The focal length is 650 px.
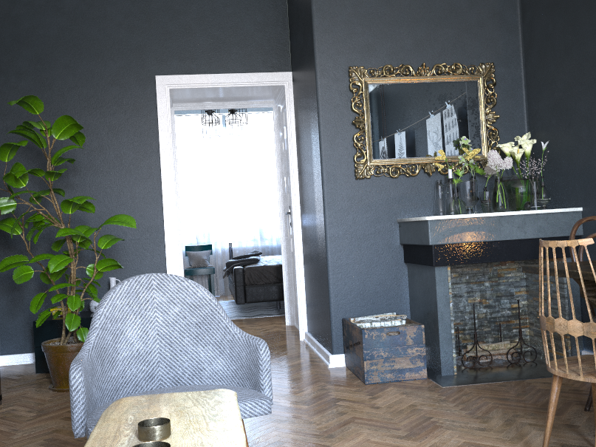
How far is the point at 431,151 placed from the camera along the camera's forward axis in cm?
454

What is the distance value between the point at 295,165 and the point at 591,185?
94.5 inches

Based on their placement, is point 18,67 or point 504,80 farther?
point 18,67

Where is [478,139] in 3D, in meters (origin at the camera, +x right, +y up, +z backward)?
(1.26, 0.59, -4.59)

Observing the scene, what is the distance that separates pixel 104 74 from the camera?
17.6 ft

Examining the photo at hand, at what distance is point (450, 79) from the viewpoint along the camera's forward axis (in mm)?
4555

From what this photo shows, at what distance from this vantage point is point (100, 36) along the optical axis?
5366 millimetres

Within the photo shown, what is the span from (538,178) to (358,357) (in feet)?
5.60

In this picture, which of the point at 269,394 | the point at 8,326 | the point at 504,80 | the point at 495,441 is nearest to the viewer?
the point at 269,394

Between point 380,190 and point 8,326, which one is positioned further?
point 8,326

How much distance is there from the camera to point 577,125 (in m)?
4.05

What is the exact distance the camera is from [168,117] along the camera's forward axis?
17.7ft

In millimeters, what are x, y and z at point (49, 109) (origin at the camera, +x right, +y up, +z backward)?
(-2021, 923, -5299)

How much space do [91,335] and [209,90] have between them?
401 cm

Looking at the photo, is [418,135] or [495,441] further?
[418,135]

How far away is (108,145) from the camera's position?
536cm

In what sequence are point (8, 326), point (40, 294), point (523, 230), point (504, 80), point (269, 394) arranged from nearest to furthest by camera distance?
1. point (269, 394)
2. point (523, 230)
3. point (40, 294)
4. point (504, 80)
5. point (8, 326)

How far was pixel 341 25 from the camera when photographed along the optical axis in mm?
4486

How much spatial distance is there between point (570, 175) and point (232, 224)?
6473 millimetres

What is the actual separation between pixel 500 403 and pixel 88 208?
2.92 meters

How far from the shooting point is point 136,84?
17.7 ft

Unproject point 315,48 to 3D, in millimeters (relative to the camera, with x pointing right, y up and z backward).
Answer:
(120, 1191, -4459)

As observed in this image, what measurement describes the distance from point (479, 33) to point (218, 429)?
13.2 feet
